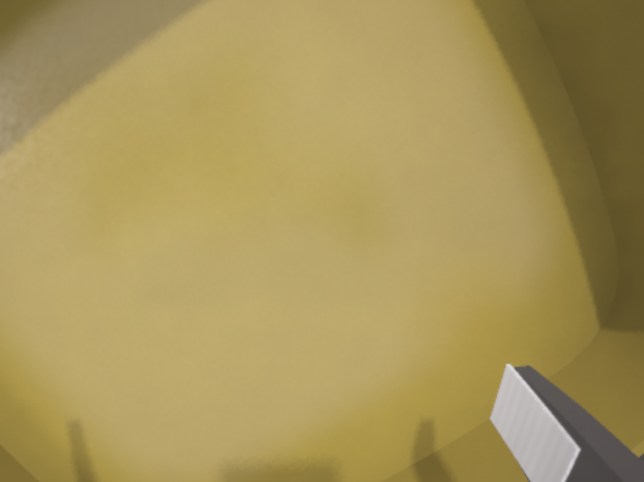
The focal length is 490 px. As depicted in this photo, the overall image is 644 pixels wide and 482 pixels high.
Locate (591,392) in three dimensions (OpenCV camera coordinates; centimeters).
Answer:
(9.2, 5.0, 14.5)

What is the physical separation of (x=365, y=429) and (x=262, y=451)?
0.034m

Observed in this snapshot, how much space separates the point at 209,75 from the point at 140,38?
0.019 metres

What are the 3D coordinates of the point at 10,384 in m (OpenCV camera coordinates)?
(-0.095, 0.046, 0.127)

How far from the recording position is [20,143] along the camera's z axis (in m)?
0.107

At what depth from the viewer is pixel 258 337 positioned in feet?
0.445

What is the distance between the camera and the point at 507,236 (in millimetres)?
140

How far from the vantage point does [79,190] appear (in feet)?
0.374

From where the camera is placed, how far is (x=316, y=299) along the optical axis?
135 millimetres

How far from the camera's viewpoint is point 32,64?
0.102 meters

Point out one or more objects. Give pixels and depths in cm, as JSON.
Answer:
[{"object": "tray", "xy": [235, 215], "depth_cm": 12.4}]

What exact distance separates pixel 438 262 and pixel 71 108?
0.107 meters

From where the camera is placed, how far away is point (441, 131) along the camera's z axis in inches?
4.97

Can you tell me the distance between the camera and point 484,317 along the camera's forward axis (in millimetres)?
147
